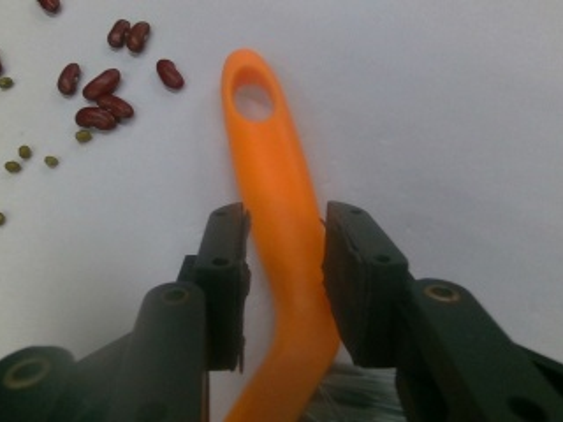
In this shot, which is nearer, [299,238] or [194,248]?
[299,238]

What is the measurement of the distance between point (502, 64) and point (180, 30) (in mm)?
136

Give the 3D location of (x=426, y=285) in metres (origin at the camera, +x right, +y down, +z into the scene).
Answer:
(0.026, 0.014, 0.071)

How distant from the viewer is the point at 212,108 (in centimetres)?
15.2

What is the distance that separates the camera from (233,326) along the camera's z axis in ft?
0.237

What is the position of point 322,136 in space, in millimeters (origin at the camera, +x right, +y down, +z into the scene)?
(16, -29, 149)

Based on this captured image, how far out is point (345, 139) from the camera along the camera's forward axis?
5.87 inches

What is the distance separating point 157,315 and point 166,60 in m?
0.127

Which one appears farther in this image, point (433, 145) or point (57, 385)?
point (433, 145)

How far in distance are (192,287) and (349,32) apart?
0.465 ft

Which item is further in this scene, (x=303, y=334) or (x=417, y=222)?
(x=417, y=222)

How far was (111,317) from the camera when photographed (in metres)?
0.123

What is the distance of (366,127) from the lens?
151mm

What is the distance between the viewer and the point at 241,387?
116 mm

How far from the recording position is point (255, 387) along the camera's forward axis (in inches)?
3.57

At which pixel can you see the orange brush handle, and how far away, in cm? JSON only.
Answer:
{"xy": [280, 211], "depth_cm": 10.2}

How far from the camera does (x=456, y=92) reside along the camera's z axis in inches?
6.21
